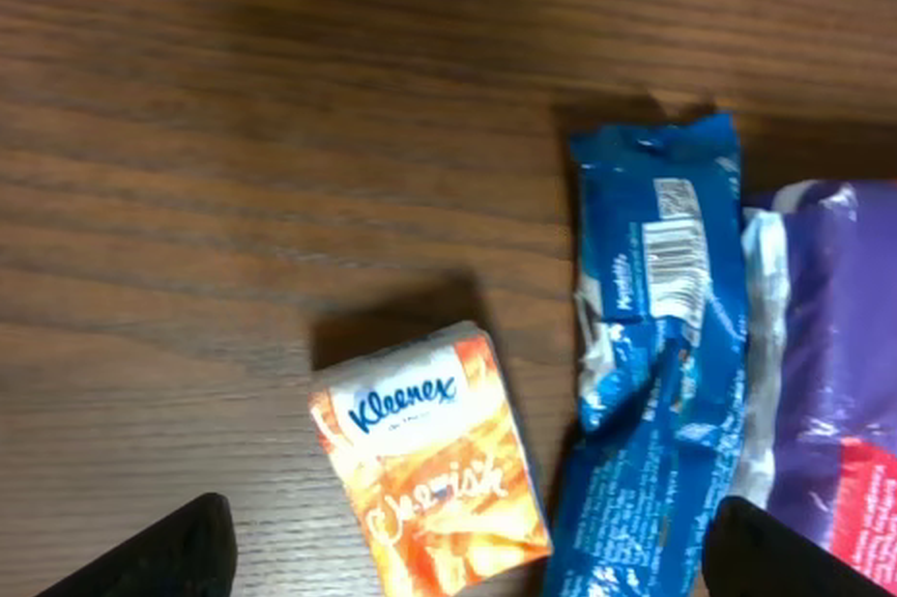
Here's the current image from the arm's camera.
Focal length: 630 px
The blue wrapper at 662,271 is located 11.1 centimetres from the end effector's fingertips.
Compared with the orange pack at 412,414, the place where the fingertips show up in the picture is lower.
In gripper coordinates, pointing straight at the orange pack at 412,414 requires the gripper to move down.
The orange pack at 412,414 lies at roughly 17.1 centimetres from the camera.
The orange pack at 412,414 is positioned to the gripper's left.
